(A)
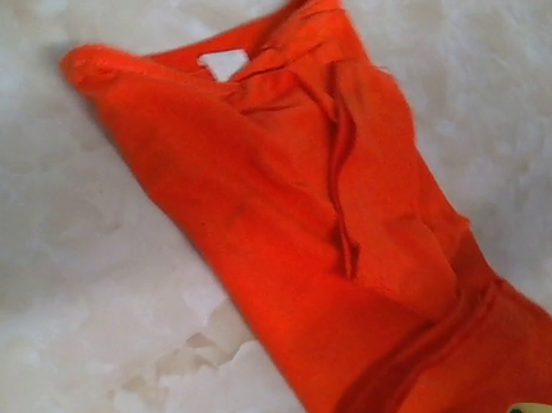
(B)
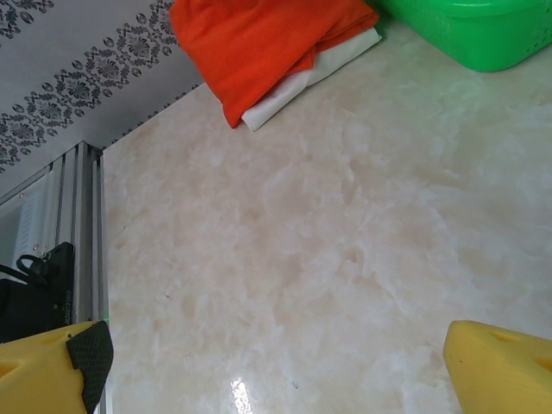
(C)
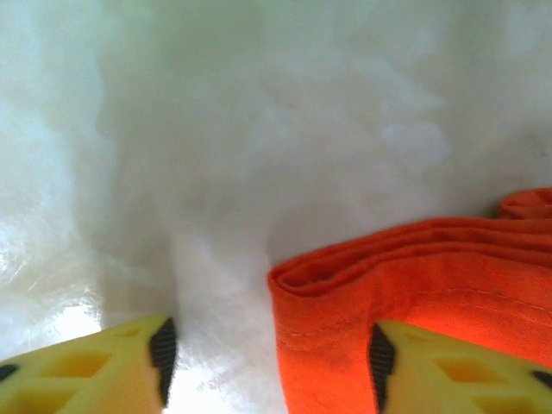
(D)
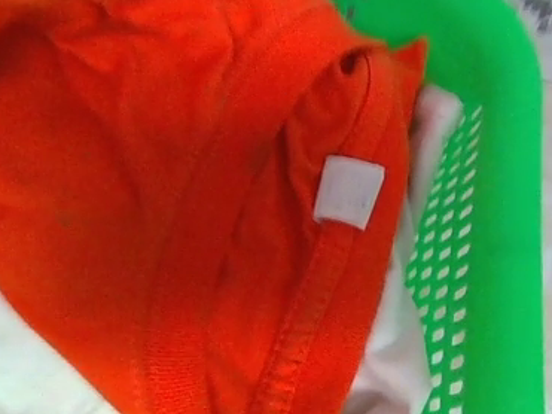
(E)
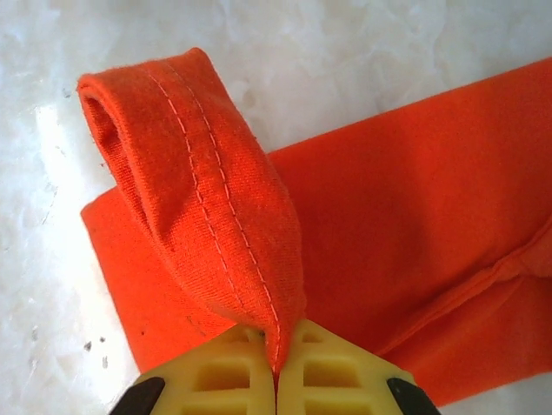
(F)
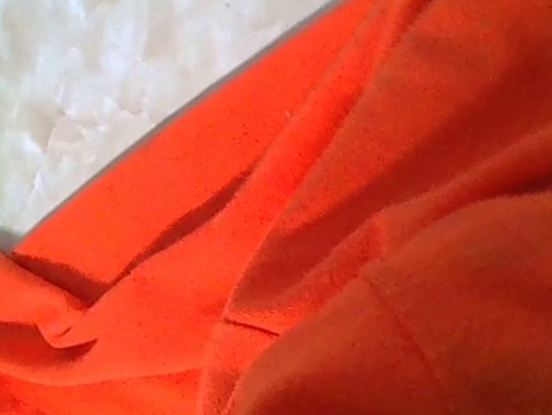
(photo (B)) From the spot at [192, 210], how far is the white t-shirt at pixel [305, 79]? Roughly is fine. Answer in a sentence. A straight line from the spot at [192, 210] to the white t-shirt at pixel [305, 79] would be 20 centimeters long.
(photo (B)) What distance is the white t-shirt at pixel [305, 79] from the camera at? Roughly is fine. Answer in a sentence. The distance between the camera and the white t-shirt at pixel [305, 79] comes out to 39 centimeters.
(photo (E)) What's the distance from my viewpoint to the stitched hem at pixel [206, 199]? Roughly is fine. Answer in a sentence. The camera sees the stitched hem at pixel [206, 199] at a depth of 7 centimeters.
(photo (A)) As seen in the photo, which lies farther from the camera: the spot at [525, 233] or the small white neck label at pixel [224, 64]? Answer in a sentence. Comparing the spot at [525, 233] with the small white neck label at pixel [224, 64], the object at greater depth is the spot at [525, 233].
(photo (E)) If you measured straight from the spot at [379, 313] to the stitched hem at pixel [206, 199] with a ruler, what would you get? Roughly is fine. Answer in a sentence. The distance of the spot at [379, 313] from the stitched hem at pixel [206, 199] is about 15 centimeters.
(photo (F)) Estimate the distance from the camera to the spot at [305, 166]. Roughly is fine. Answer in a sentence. From the lens, the spot at [305, 166] is about 18 centimeters away.
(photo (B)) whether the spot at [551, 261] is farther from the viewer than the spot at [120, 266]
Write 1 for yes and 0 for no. 0
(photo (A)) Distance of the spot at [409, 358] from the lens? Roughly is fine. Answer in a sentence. The camera sees the spot at [409, 358] at a depth of 27 centimeters.
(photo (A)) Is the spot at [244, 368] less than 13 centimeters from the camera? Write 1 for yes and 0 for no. 0
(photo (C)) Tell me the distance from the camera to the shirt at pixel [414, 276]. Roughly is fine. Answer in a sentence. The distance from the camera to the shirt at pixel [414, 276] is 9 centimeters.
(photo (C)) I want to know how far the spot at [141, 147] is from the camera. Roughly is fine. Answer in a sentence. The depth of the spot at [141, 147] is 8 centimeters.
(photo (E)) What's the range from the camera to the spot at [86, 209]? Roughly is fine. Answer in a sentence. The distance between the lens and the spot at [86, 209] is 19 centimeters.
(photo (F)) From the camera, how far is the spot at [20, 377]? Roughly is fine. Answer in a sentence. The camera sees the spot at [20, 377] at a depth of 33 centimeters.
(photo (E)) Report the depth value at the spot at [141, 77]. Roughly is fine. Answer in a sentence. The estimated depth of the spot at [141, 77] from the camera is 7 centimeters.
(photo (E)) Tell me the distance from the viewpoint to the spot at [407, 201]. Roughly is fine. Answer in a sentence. The spot at [407, 201] is at a depth of 19 centimeters.
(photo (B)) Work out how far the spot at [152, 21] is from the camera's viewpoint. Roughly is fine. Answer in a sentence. The spot at [152, 21] appears at a camera distance of 49 centimeters.
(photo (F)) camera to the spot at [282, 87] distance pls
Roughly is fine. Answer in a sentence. The camera sees the spot at [282, 87] at a depth of 20 centimeters.
